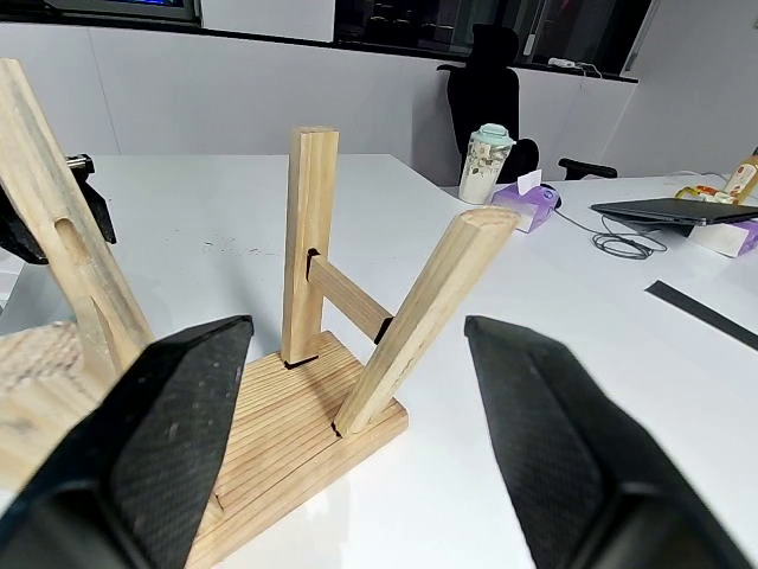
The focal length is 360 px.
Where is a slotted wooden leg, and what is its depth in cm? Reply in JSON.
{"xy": [477, 234], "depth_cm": 13.0}
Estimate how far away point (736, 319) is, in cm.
52.0
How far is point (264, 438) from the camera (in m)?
0.267
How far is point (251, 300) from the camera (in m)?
0.436
